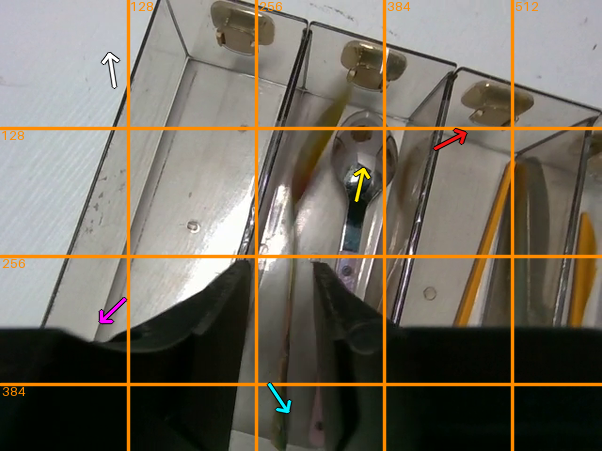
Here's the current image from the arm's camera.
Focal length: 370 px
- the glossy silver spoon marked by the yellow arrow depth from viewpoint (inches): 9.1
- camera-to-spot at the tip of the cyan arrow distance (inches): 8.8
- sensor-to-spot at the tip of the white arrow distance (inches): 9.6
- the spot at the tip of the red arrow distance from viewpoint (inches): 9.7
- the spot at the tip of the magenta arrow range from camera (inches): 8.7
